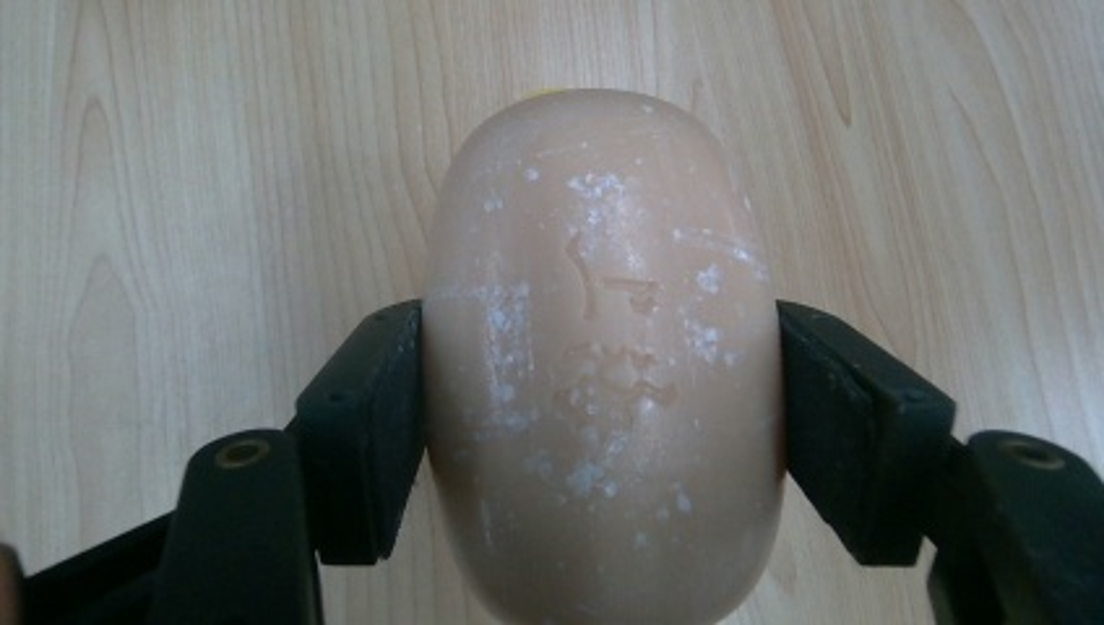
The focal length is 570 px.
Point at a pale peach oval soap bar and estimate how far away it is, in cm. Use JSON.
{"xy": [602, 368], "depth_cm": 7.3}
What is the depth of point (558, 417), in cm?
7.3
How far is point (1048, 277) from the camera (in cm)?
21.4
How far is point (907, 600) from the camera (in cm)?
19.7
